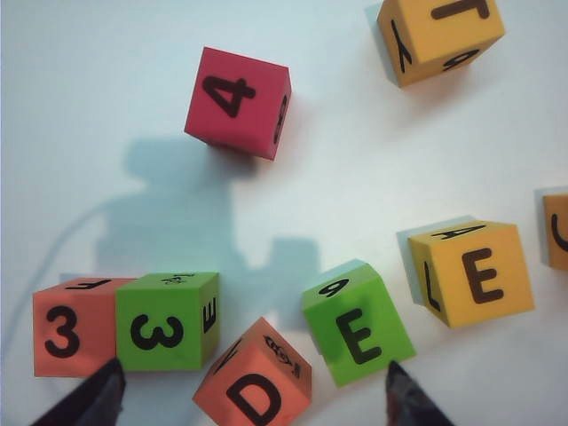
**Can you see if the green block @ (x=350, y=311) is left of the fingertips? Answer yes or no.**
No

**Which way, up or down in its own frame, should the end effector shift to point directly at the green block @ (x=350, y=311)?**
Down

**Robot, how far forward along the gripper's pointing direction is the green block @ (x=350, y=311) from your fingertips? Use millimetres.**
114mm

